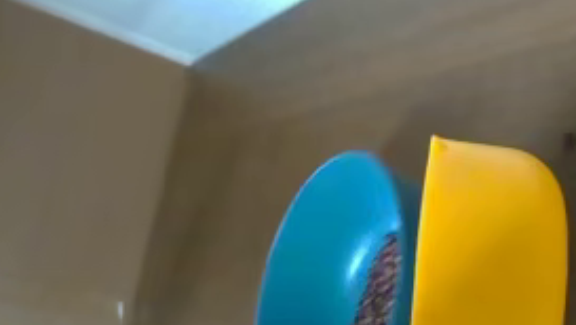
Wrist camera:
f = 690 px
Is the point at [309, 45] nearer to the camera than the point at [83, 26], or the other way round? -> It's the point at [309, 45].
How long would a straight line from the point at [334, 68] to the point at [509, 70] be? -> roughly 278 mm
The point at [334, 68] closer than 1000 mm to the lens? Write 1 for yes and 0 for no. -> 1
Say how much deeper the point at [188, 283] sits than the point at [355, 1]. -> 209 mm, approximately.
